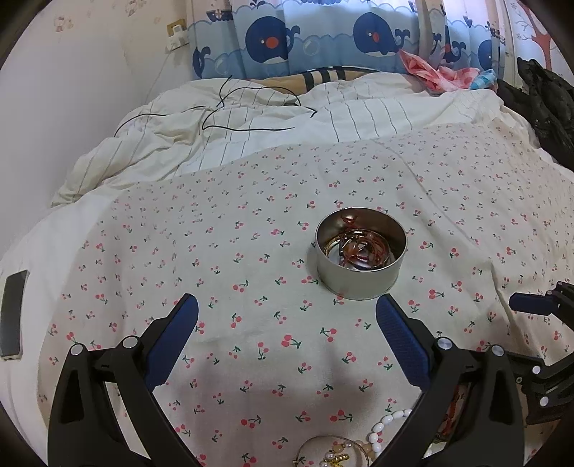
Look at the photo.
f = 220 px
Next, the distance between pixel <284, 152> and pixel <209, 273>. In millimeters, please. The distance is about 316 mm.
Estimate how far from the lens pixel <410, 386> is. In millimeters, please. Estimated at 137 mm.
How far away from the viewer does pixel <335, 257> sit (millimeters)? 253 mm.
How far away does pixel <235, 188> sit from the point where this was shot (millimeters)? Its depth is about 403 mm.
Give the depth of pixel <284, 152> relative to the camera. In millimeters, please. Maybe 460 mm.
